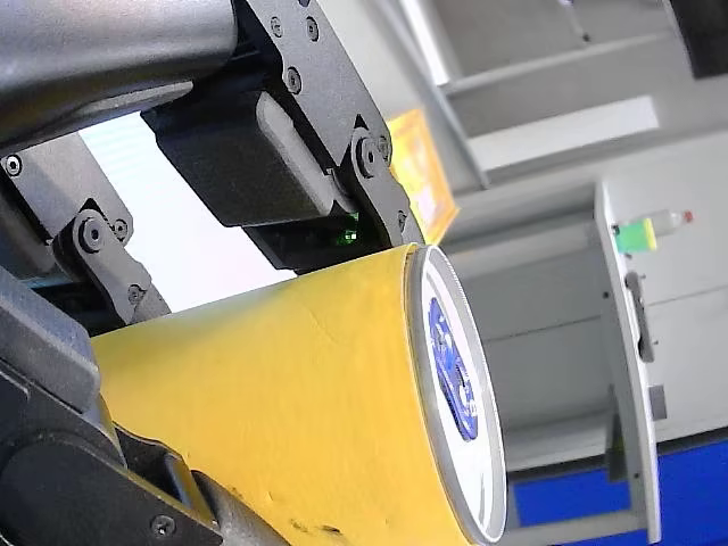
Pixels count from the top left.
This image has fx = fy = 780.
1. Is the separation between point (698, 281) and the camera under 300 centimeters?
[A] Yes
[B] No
[A] Yes
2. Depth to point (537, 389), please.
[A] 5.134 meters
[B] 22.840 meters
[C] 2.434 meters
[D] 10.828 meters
[C] 2.434 meters
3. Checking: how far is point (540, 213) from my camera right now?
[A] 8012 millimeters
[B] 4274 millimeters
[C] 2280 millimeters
[C] 2280 millimeters
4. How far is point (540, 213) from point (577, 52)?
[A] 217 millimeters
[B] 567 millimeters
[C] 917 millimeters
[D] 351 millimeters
[B] 567 millimeters
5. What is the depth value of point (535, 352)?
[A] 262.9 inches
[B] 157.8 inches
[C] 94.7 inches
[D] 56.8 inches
[C] 94.7 inches
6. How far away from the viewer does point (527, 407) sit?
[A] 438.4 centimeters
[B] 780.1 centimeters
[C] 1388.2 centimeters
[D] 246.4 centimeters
[D] 246.4 centimeters
